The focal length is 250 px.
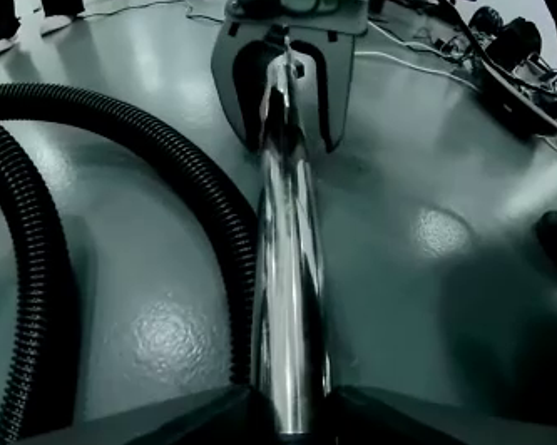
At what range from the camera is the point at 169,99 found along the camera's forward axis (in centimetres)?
33.0

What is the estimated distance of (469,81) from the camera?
0.621 m

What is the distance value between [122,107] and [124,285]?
0.503 feet

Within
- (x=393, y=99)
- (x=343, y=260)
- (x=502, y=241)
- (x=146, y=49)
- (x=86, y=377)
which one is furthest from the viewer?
(x=146, y=49)

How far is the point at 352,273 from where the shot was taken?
0.621 feet

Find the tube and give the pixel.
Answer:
(286, 276)

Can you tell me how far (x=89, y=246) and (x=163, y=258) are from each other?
0.224 ft

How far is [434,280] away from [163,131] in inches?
10.09

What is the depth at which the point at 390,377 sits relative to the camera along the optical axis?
0.142m

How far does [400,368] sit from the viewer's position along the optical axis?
0.145 m

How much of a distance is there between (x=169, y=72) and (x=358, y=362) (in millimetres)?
485

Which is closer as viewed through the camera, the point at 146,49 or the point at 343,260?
the point at 343,260

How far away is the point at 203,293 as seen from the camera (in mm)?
168

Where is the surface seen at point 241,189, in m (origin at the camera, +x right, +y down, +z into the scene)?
(-0.033, -0.030, 0.232)

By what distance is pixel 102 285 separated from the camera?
0.163 metres

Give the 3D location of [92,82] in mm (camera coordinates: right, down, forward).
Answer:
(-322, -254, 373)

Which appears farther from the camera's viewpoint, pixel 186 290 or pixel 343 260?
pixel 343 260

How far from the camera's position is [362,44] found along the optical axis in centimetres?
64.2
